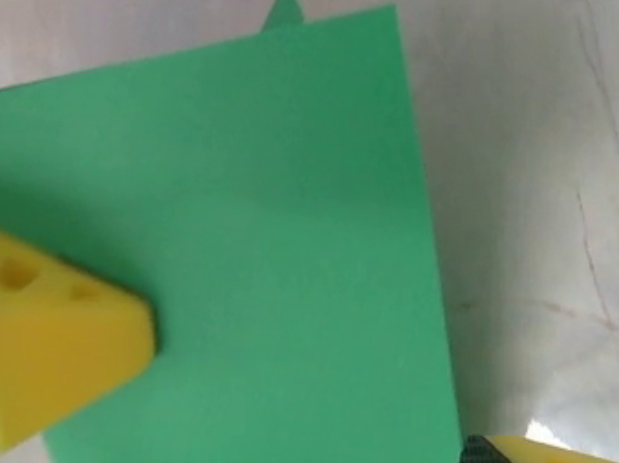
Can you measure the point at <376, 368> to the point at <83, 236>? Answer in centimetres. 6.0 centimeters
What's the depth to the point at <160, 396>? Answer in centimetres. 14.9 centimeters
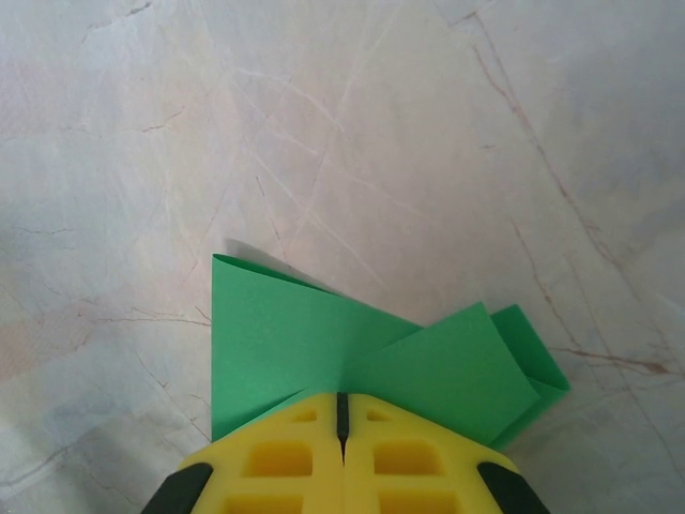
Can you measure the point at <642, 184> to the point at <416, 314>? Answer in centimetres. 4.1 centimeters
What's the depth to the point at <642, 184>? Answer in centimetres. 5.6 centimeters
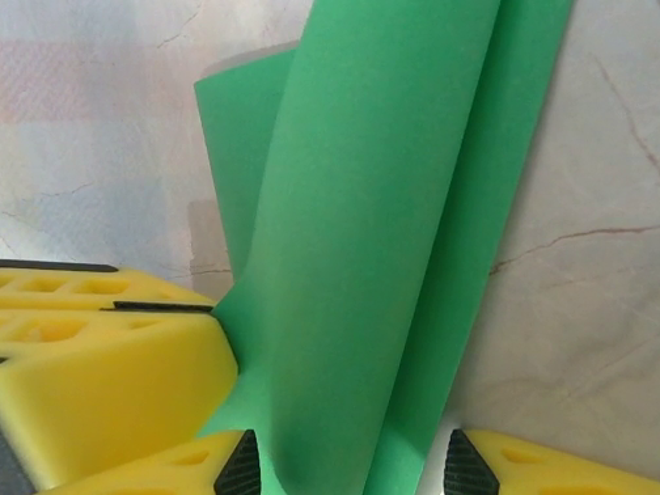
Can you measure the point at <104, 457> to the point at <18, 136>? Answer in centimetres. 14.8 centimeters
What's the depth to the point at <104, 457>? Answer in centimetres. 8.0 centimeters
